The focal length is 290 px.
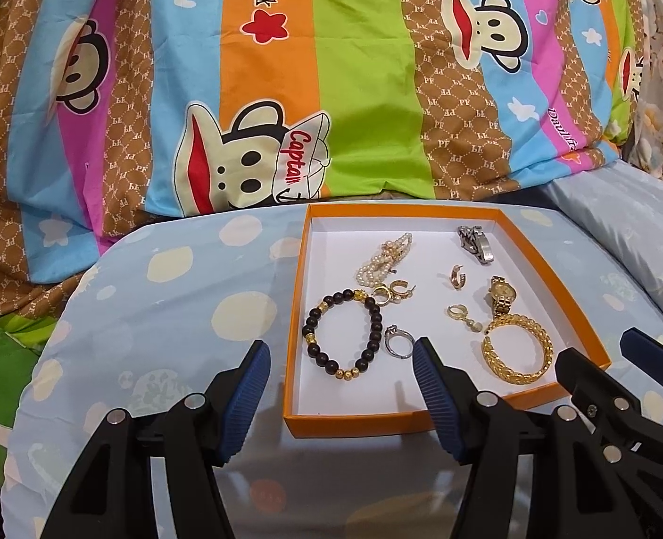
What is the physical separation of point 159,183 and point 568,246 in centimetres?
53.4

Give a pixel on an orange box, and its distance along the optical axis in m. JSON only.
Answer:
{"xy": [294, 319], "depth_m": 0.171}

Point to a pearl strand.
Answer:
[384,255]

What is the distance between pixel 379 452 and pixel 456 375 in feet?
0.245

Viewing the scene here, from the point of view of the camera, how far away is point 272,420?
14.5 centimetres

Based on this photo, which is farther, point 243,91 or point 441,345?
point 243,91

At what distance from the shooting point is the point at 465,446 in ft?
0.197

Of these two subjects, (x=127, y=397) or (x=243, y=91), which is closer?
(x=127, y=397)

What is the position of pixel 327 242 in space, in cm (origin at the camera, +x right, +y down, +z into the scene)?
(-0.4, -2.6, 27.3)

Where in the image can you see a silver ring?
(398, 342)

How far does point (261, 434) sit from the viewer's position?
138 millimetres

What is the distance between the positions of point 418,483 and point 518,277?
20.0cm

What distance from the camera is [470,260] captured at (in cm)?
24.9

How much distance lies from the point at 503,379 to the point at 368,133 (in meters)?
0.331

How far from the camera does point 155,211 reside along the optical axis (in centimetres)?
33.3

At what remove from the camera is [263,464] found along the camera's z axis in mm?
124

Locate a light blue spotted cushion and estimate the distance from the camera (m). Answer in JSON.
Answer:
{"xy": [174, 319], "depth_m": 0.200}

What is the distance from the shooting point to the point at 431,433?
13.3cm

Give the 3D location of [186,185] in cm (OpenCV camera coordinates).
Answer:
(-18.9, -10.8, 33.3)

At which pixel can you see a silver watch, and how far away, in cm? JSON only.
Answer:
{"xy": [476, 243], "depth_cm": 24.8}

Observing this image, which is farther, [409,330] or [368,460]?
[409,330]

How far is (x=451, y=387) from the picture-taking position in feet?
0.266

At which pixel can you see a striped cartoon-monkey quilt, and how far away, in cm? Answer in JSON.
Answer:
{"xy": [339, 78], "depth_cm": 32.9}
